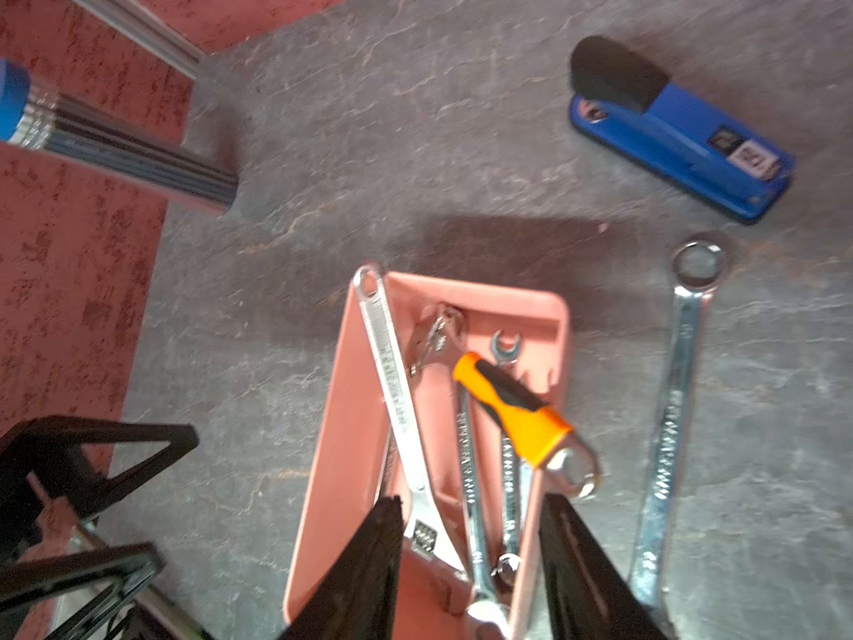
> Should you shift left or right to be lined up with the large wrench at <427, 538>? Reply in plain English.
To center on the large wrench at <427, 538>, the arm must translate left.
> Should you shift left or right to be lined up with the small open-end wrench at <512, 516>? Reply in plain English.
To center on the small open-end wrench at <512, 516>, the arm must translate right.
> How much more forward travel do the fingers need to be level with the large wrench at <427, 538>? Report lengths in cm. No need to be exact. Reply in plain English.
Along where the gripper points, the separation between its tips and the large wrench at <427, 538> is 11 cm.
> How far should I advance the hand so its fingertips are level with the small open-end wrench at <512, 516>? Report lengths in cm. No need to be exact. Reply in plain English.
The approach-axis offset between the TCP and the small open-end wrench at <512, 516> is 11 cm.
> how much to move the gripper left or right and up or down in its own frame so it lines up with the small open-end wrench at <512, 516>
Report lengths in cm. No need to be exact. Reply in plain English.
To line the gripper up with the small open-end wrench at <512, 516> in its own frame, it should move 3 cm right and 15 cm down.
